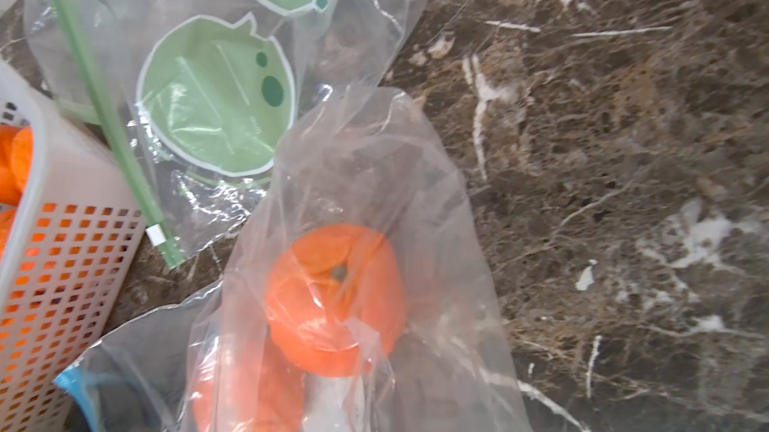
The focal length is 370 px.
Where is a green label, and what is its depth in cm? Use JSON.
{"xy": [215, 88], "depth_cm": 23.7}
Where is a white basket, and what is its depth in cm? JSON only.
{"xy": [76, 235], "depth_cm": 26.3}
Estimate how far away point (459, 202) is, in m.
0.207
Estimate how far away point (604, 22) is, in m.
0.183
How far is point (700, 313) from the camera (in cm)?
15.8
